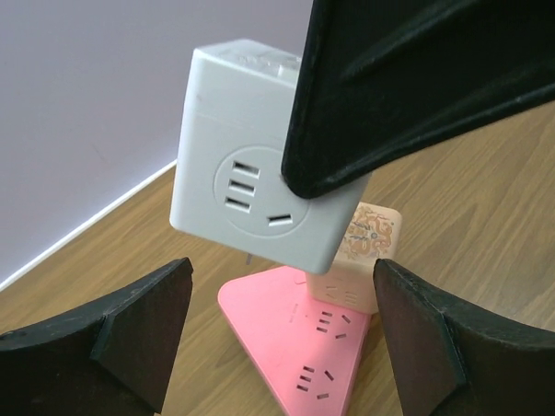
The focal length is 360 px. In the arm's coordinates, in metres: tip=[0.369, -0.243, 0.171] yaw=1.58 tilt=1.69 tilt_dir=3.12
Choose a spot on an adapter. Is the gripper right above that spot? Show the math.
Adapter: pixel (234, 202)
Going straight down, the gripper lands at: (283, 265)
Error right in the picture: about -0.003 m
Error up in the picture: about -0.005 m (measured parallel to the ground, though from here the point appears above the landing spot)
Picture right, in the arm's axes = (cos(yaw), sin(yaw)) = (cos(1.58), sin(1.58)) = (-0.009, 1.000)
Picture up, in the arm's axes = (-sin(yaw), cos(yaw)) = (-1.000, -0.009)
Move = error right * picture right + error up * picture up = -0.003 * (-0.009, 1.000) + (-0.005) * (-1.000, -0.009) = (0.005, -0.003) m
New position = tip + move = (0.369, -0.243) + (0.005, -0.003) = (0.374, -0.246) m
Distance to move = sqrt(0.005^2 + (-0.003)^2) = 0.006 m
Lined up (within 0.02 m)? 0.006 < 0.02, so yes
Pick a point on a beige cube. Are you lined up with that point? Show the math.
Beige cube: pixel (371, 238)
Going straight down, the gripper lands at: (283, 265)
Error right in the picture: about 0.037 m
Error up in the picture: about 0.063 m
Picture right, in the arm's axes = (cos(yaw), sin(yaw)) = (cos(1.58), sin(1.58)) = (-0.009, 1.000)
Picture up, in the arm's axes = (-sin(yaw), cos(yaw)) = (-1.000, -0.009)
Move = error right * picture right + error up * picture up = 0.037 * (-0.009, 1.000) + 0.063 * (-1.000, -0.009) = (-0.063, 0.036) m
New position = tip + move = (0.369, -0.243) + (-0.063, 0.036) = (0.306, -0.207) m
Distance to move = sqrt((-0.063)^2 + 0.036^2) = 0.073 m
Lined up (within 0.02 m)? 0.073 >= 0.02, so no
